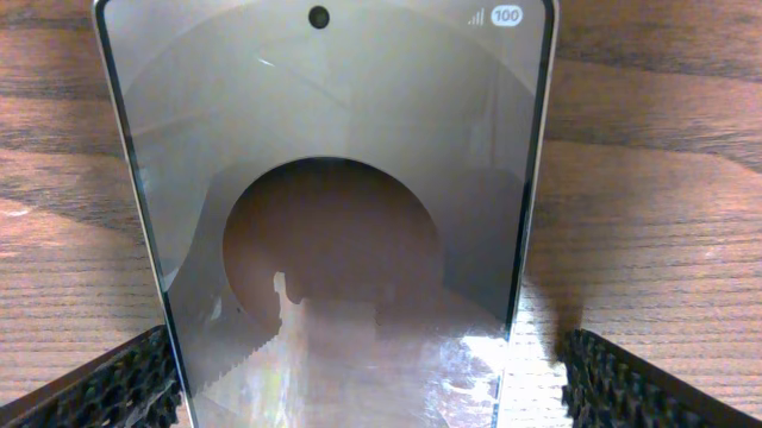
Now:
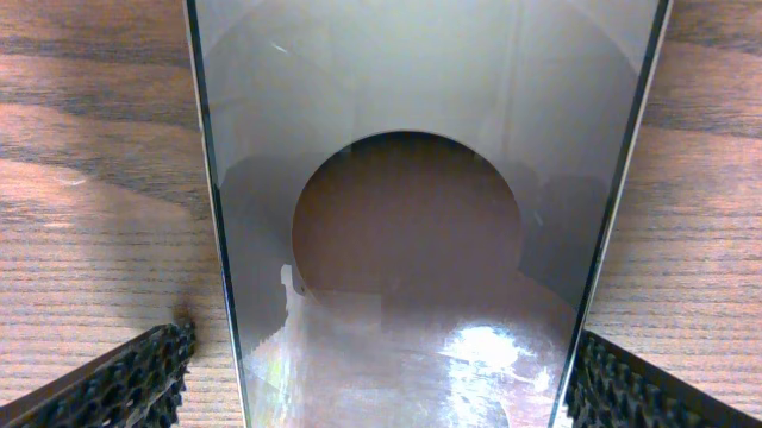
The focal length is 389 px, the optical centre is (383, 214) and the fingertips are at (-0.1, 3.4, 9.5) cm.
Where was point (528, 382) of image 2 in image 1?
[465, 393]
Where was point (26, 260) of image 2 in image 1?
out of view
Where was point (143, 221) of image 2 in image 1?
[87, 248]
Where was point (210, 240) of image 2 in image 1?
[149, 264]
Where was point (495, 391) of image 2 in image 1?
[435, 403]
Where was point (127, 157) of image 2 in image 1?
[66, 188]
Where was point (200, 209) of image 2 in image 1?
[140, 235]
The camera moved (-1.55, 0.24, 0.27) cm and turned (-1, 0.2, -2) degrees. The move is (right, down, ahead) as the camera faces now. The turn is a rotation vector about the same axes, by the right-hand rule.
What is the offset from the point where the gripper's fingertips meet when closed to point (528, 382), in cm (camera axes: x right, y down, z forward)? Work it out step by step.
In image 1: (465, 393)
Lens distortion: small
Corrected for the turn = (465, 393) rotated by (1, -0.2, 2) degrees = (457, 387)
Shift in x = 457 - 528 = -71 px
Pixels from centre = 457 - 383 = 74 px
Depth = (focal length * move right - pixels from centre * move ahead) / shift = (389 * (-1.55) - 74 * 0.27) / (-71) = (-602.95 - 19.98) / (-71) = -622.93 / (-71) = 8.8 cm
Right of the camera = (x - centre x) * depth / focal length = (528 - 383) * 8.8 / 389 = 3.3 cm
Down from the camera = (y - centre y) * depth / focal length = (382 - 214) * 8.8 / 389 = 3.8 cm
Offset = (right, down, depth) - fingertips = (3.3, 3.8, 8.8) - (-0.1, 3.4, 9.5) = (3.4, 0.4, -0.7) cm
Would closing now pinch that exact spot? maybe
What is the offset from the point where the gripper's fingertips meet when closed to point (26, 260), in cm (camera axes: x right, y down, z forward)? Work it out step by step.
In image 1: out of view, so can't triangulate
Depth: about 9.0 cm
Right of the camera = (x - centre x) * depth / focal length = (26 - 383) * 9.0 / 389 = -8.3 cm
Down from the camera = (y - centre y) * depth / focal length = (260 - 214) * 9.0 / 389 = 1.1 cm
Offset = (right, down, depth) - fingertips = (-8.3, 1.1, 9.0) - (-0.1, 3.4, 9.5) = (-8.2, -2.3, -0.5) cm
Would closing now pinch that exact spot? no
